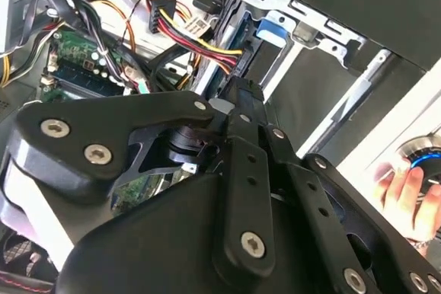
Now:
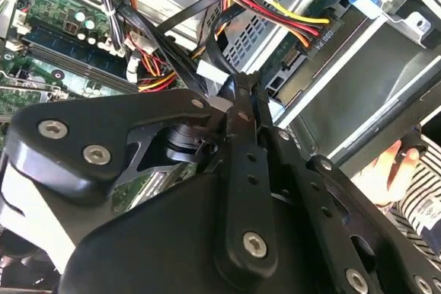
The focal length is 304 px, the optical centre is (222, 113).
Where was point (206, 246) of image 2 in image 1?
on the gripper
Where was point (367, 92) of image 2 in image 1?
[325, 114]
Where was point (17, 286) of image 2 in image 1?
[40, 279]
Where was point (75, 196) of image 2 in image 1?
on the gripper
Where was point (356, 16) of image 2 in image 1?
[270, 45]
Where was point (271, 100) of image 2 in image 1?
hidden
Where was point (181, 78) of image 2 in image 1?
hidden
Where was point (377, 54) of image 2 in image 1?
[335, 77]
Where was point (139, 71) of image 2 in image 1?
hidden
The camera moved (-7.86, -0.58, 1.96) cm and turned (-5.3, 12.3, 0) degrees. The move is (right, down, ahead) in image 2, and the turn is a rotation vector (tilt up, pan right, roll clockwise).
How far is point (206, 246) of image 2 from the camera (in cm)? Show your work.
Match in image 1: it moves with the camera, so can't triangulate
Depth by eye ≈ 6.5 cm
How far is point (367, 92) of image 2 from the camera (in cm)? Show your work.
Match in image 1: (325, 114)
Lens distortion: small
With the camera's turn undone = (325, 114) rotated by (5.3, -12.3, 0) degrees = (256, 86)
Shift in x = 256 − 367 = -111 px
Pixels from centre = 256 − 222 = 34 px
Depth = (focal length × move right − pixels from centre × move ahead) / shift = (304 × (-7.86) − 34 × 1.96) / (-111) = (-2389.44 − 66.64) / (-111) = -2456.08 / (-111) = 22.1 cm
